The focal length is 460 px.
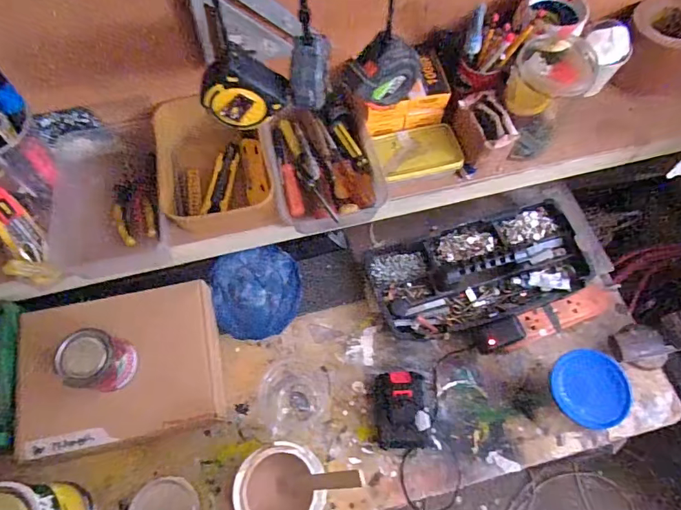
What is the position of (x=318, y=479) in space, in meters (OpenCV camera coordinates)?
(-0.028, 0.281, 0.571)

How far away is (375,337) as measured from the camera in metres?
0.74

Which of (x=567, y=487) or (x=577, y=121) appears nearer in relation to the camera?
(x=577, y=121)

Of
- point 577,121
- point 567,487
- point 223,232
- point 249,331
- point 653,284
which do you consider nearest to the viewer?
point 223,232

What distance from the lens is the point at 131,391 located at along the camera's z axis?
2.379 feet

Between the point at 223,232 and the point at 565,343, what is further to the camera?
the point at 565,343

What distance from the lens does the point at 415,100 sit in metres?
0.66

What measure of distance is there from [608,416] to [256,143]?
2.024 feet

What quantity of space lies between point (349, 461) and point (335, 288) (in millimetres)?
269

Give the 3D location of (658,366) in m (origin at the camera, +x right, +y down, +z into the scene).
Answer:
(0.501, 0.176, 0.723)

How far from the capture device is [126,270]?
25.46 inches

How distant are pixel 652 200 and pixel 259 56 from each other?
39.80 inches

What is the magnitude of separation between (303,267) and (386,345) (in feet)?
0.61

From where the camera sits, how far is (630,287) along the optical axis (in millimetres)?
966

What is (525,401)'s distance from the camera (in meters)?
0.70

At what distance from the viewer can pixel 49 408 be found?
25.36 inches

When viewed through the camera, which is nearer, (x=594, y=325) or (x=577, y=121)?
(x=594, y=325)

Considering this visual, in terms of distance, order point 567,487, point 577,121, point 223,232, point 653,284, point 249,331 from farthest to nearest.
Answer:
1. point 567,487
2. point 653,284
3. point 577,121
4. point 249,331
5. point 223,232

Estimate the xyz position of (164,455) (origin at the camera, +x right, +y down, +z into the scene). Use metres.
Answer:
(-0.254, 0.289, 0.660)

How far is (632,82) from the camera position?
2.553ft

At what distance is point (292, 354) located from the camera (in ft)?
2.39

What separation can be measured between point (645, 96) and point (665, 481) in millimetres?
1012

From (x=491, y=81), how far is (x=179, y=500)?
2.470ft
